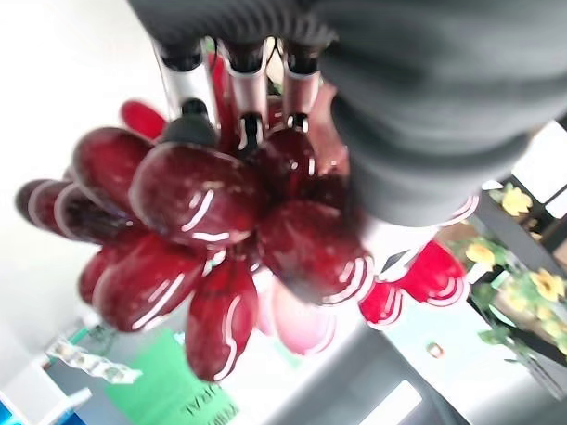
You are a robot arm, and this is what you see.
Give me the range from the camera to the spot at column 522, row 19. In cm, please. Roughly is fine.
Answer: 5cm
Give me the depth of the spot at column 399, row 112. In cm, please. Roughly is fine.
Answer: 6cm
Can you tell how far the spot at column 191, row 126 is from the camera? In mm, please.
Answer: 107mm
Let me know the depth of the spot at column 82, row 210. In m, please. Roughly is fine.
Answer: 0.10m
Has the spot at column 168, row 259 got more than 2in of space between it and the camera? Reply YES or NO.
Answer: YES
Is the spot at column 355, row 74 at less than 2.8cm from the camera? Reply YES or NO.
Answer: NO
